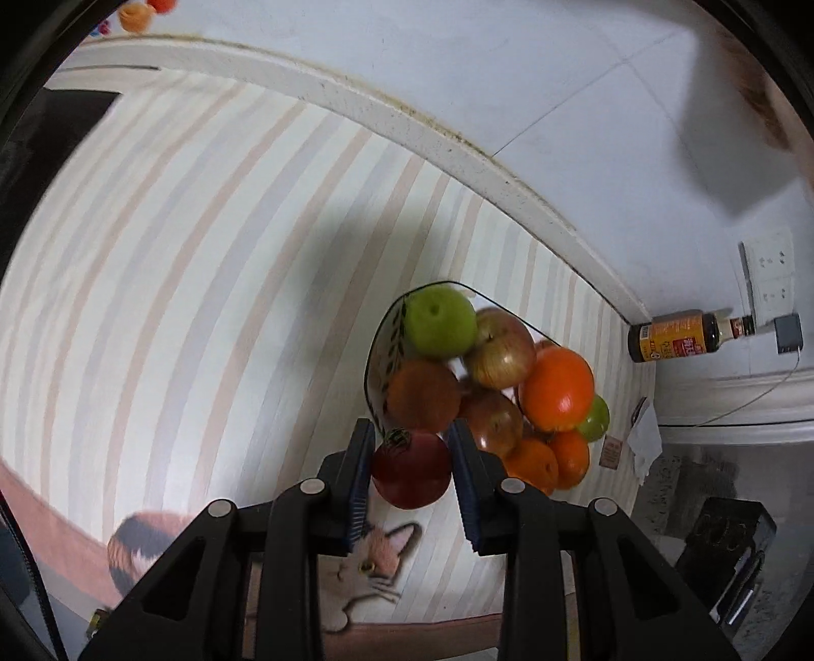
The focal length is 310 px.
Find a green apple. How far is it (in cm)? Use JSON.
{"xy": [439, 320], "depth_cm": 20.7}
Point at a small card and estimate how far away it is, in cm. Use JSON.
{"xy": [611, 453], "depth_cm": 39.2}
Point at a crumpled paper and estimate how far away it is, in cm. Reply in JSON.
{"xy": [644, 438], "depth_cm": 41.6}
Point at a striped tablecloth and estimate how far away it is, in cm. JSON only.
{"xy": [178, 304], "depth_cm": 18.3}
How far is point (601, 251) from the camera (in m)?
0.347
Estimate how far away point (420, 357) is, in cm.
21.5
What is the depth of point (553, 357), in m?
0.262
